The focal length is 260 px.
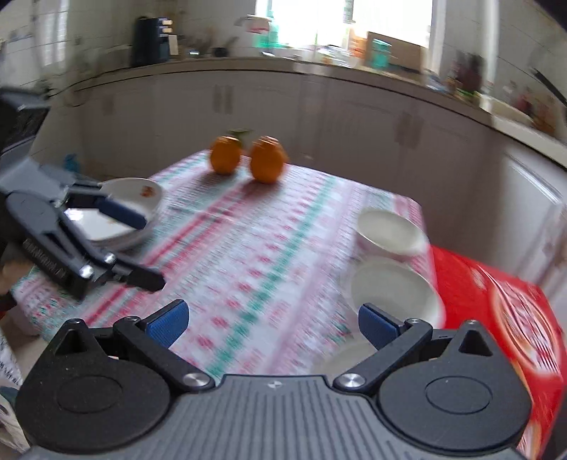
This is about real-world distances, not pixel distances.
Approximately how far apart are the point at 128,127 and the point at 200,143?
54.1cm

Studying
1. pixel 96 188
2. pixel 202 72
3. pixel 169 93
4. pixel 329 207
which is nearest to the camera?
pixel 96 188

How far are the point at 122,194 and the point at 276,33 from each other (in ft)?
4.858

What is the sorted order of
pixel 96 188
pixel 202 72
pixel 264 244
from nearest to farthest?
pixel 96 188 < pixel 264 244 < pixel 202 72

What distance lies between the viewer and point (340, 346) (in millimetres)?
245

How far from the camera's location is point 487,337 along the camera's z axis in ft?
0.218

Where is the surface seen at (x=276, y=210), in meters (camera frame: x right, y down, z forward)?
(0.002, -0.055, 0.448)

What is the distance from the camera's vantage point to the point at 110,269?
0.449 ft

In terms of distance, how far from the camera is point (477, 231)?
85.2cm

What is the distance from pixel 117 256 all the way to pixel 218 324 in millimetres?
138

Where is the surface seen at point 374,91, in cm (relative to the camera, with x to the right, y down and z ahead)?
(39.8, -60.4, 87.6)

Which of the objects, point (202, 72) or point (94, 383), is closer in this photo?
point (94, 383)

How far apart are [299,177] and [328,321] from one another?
14.95 inches

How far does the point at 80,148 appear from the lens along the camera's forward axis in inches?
56.76

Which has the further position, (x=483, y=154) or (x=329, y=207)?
(x=483, y=154)

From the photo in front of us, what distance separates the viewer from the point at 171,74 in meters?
1.062

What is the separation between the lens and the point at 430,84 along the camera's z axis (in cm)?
105.5

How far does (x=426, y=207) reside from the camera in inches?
41.89

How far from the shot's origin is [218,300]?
11.06 inches

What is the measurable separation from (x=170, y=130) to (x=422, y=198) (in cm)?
131.7

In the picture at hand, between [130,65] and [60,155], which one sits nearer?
[130,65]

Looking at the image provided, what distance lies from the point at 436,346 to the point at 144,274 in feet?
0.553

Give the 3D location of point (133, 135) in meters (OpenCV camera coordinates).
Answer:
(-0.858, -0.649, 1.342)
